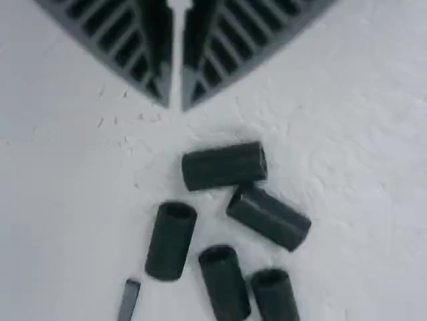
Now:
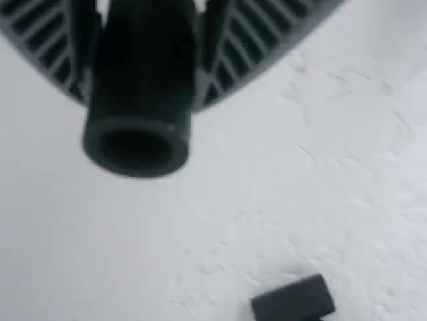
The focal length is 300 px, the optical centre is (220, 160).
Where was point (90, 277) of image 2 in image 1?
out of view
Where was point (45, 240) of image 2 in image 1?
[45, 299]
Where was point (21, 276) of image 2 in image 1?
out of view
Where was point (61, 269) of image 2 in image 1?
out of view
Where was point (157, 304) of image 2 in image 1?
out of view
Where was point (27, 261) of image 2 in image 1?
out of view
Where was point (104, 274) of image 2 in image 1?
out of view
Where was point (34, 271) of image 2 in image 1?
out of view
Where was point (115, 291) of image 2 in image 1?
out of view
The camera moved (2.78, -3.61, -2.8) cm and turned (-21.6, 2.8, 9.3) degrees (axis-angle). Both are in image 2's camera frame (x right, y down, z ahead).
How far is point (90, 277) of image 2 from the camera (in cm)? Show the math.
In image 1: out of view, so can't triangulate
Depth by eye ≈ 26.6 cm
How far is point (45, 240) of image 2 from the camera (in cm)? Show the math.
In image 1: (45, 299)
Lens distortion: small
With the camera's turn undone = (45, 299) rotated by (21.6, -2.8, -9.3) degrees = (59, 204)
Disparity in y = 204 − 240 = -36 px
Pixels from centre = 204 − 160 = 44 px
Depth = (focal length × move down − pixels from centre × move ahead) / disparity = (300 × (-3.61) − 44 × (-2.8)) / (-36) = (-1083 − (-123.2)) / (-36) = -959.8 / (-36) = 26.7 cm
